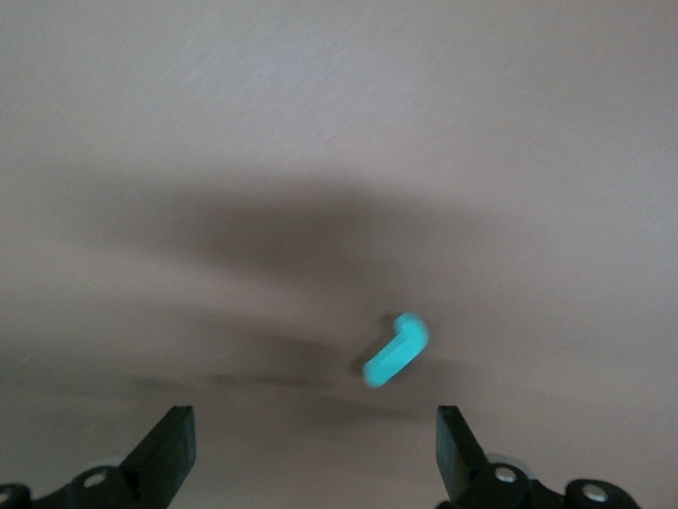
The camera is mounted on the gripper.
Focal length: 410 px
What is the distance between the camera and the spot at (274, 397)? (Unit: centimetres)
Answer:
18.4 centimetres
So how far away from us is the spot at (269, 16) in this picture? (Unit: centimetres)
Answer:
14.6 centimetres
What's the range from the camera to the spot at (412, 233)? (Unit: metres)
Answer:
0.171 metres
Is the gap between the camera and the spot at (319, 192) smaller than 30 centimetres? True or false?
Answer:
true
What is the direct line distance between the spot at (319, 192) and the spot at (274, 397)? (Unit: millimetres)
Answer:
93 millimetres
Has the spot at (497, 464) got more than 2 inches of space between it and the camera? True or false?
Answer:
true
